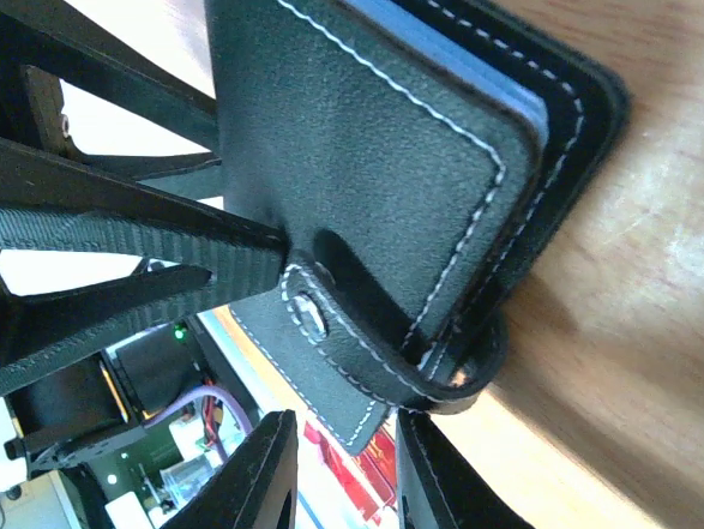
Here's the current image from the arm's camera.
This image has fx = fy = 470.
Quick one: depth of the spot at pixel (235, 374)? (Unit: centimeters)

Approx. 35.1 centimeters.

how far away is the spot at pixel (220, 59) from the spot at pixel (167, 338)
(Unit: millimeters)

Approx. 334 millimeters.

